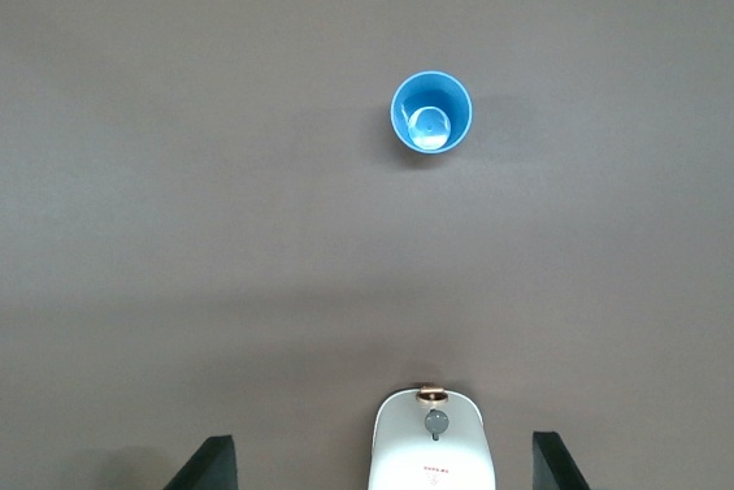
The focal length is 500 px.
Q1. Does the cup at x=430, y=104 fit in 5 inches of space side to side?
A1. yes

